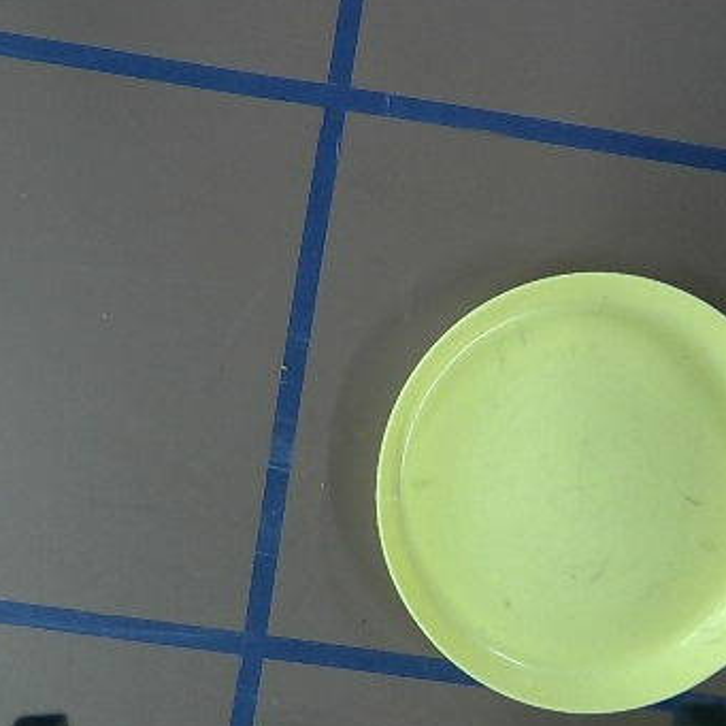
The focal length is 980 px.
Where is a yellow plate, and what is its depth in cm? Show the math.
Location: (595, 480)
Edge pixels: (592, 273), (592, 712)
Size in pixels = 712 - 273 = 439 px
True size ≈ 18.5 cm
Depth = focal length × true size / size in pixels = 980 × 18.5 / 439 = 41.3 cm
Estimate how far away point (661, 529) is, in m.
0.427
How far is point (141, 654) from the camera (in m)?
0.420
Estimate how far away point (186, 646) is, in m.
0.421
